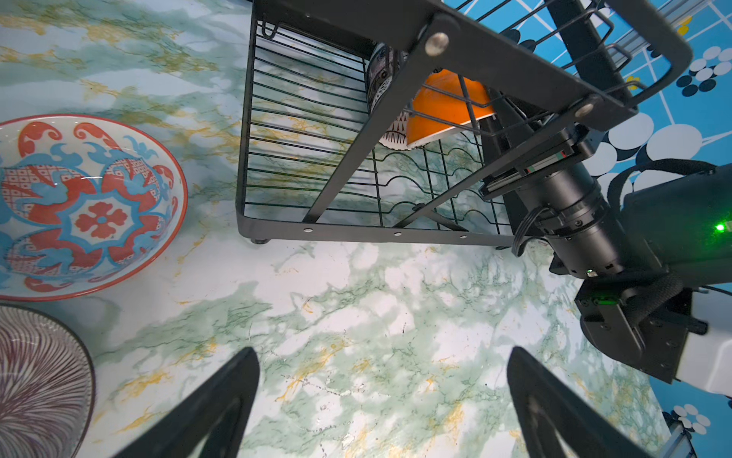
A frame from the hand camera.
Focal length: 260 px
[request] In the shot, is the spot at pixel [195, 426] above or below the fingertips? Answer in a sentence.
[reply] In the shot, the spot at pixel [195, 426] is below the fingertips.
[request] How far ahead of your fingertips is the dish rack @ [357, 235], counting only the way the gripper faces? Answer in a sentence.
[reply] The axial distance from the jaws to the dish rack @ [357, 235] is 16.4 cm.
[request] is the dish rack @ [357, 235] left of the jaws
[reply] Yes.
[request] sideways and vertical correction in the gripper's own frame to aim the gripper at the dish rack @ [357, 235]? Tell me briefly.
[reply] Go 2.1 cm to the left and 4.6 cm down.
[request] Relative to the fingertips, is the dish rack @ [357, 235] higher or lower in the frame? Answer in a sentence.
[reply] In the frame, the dish rack @ [357, 235] appears higher than the fingertips.
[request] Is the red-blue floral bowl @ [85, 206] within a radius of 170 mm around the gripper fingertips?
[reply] No.
